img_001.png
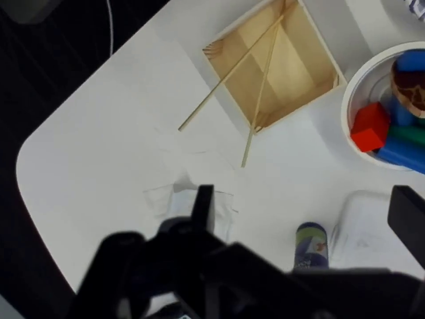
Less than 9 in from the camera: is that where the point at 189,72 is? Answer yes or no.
no
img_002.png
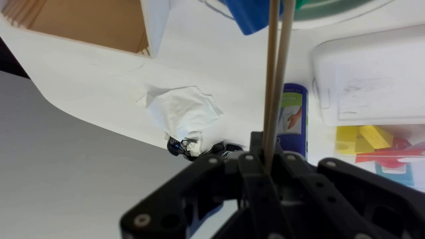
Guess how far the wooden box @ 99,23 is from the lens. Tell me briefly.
Close to 9.2 in.
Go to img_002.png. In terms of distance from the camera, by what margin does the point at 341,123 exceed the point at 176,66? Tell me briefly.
2.3 in more distance.
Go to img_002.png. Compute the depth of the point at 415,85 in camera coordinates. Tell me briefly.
11.7 in, roughly.
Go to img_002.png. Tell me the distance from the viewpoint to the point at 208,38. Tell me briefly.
Roughly 11.2 in from the viewpoint.
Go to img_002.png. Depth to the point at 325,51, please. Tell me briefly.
10.3 in or so.
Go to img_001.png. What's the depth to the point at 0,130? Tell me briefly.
Close to 66.8 in.
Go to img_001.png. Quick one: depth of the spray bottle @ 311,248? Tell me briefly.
Close to 18.3 in.
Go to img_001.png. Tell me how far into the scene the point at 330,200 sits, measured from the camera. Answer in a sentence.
The depth is 19.6 in.
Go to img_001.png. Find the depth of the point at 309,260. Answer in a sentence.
The camera is 17.6 in from the point at 309,260.
